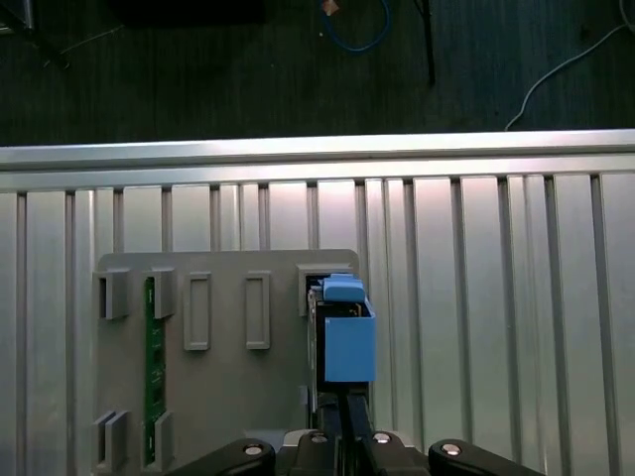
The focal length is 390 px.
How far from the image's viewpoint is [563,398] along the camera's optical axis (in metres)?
0.319

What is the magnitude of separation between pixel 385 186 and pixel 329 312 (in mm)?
188

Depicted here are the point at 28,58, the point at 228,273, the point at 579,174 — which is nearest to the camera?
the point at 228,273

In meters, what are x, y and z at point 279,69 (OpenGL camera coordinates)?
(-0.112, 0.503, -1.139)

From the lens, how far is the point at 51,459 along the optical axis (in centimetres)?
30.6

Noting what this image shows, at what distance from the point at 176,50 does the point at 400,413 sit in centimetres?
117.6

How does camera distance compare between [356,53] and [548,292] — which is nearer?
[548,292]

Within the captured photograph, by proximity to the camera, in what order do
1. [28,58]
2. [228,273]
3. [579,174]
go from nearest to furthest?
1. [228,273]
2. [579,174]
3. [28,58]

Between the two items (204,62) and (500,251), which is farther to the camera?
(204,62)

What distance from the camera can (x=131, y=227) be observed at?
316mm

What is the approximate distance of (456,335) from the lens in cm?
31.8

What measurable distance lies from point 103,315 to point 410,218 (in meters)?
0.248

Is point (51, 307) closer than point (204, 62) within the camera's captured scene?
Yes

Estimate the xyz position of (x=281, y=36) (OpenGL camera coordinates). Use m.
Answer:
(-0.107, 0.606, -1.146)

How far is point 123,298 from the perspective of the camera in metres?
0.300

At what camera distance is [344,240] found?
319 mm

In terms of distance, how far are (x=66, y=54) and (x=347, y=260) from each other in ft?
4.070

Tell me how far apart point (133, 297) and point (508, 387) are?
0.309 m

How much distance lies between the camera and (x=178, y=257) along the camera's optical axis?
0.309 meters

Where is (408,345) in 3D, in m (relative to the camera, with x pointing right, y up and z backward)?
(0.073, -0.084, -0.317)

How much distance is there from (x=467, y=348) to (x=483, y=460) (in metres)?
0.236

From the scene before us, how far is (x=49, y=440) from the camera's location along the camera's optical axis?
0.306 m

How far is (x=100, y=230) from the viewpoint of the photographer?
0.315 m
